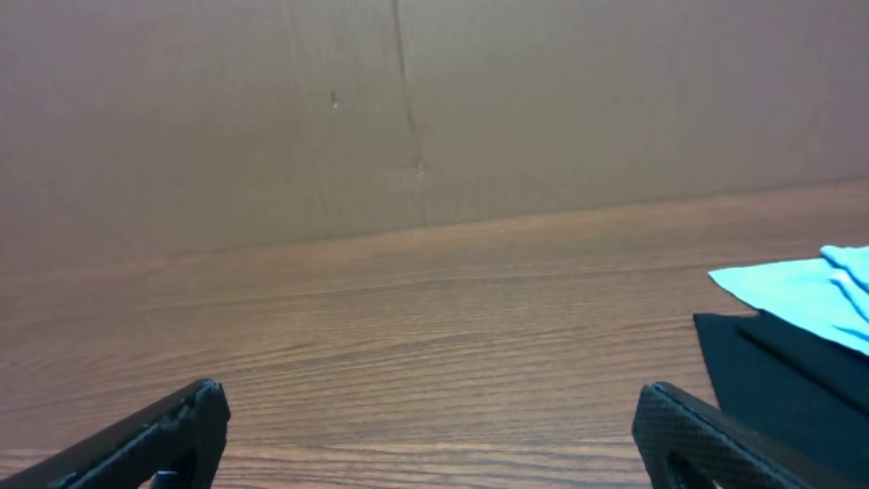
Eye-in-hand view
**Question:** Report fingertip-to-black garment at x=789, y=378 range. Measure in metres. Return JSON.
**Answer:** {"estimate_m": 0.325}

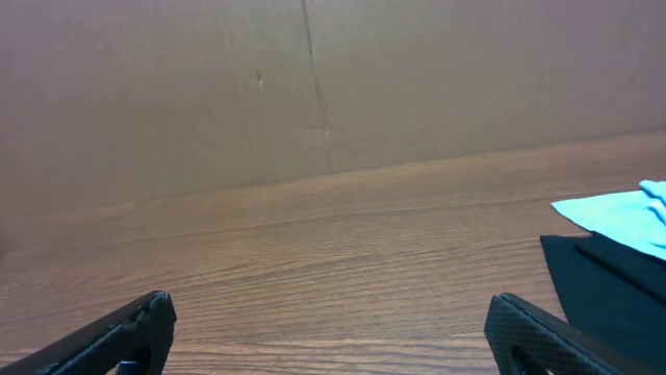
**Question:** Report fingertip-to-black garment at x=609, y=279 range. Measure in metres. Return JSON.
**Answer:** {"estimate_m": 0.327}

